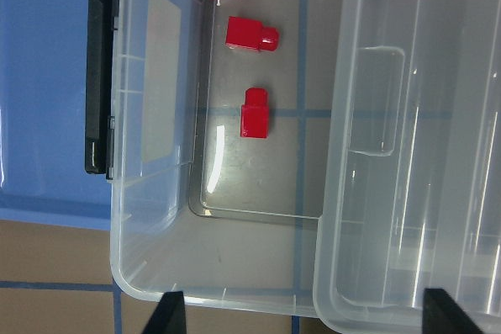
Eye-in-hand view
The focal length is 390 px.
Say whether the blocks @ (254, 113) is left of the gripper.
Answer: Yep.
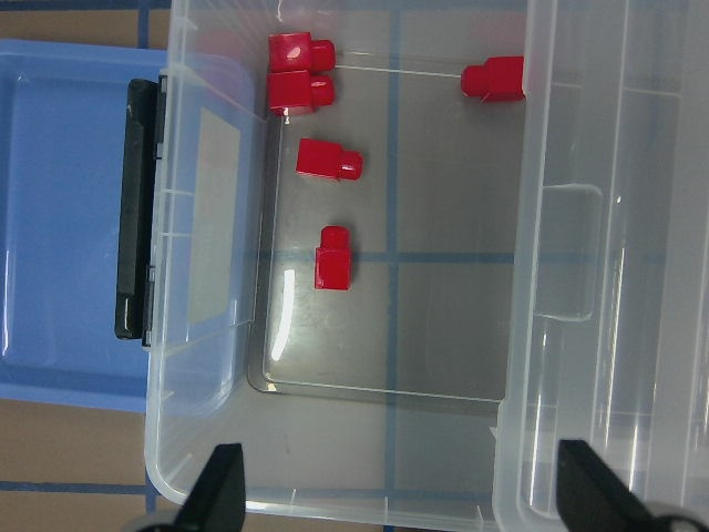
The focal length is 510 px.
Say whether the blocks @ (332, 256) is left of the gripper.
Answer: Yep.
